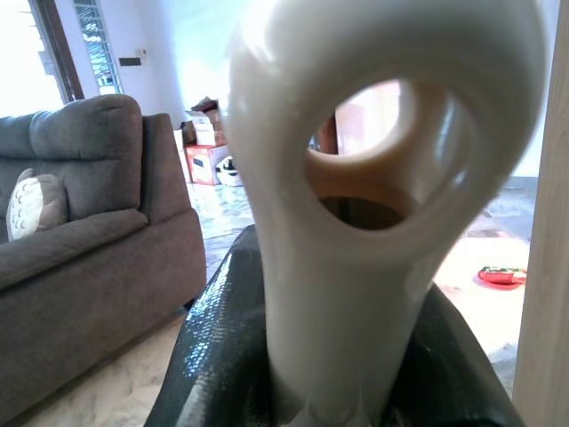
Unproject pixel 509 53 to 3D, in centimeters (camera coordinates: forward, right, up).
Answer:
(6.1, 3.8, 2.7)

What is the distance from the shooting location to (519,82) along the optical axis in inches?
2.55

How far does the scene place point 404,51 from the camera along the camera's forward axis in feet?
0.197

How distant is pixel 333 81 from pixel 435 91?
0.021 meters

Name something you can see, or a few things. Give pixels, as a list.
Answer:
- cream brush handle [372, 132]

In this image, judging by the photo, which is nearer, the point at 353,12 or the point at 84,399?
the point at 353,12

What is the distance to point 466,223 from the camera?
0.263 ft

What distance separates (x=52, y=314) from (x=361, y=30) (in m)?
1.059

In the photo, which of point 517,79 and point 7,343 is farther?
point 7,343

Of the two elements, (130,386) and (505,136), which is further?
(130,386)

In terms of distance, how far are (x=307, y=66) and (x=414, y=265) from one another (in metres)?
0.043

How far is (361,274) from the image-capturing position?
67 mm

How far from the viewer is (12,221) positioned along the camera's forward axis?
3.427ft

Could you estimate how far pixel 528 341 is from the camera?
0.693 meters

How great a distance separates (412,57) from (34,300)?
103.3 centimetres

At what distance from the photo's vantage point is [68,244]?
899 millimetres

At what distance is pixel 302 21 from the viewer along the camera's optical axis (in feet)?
0.199

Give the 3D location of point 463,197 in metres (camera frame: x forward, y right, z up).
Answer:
(0.075, 0.036, 0.003)
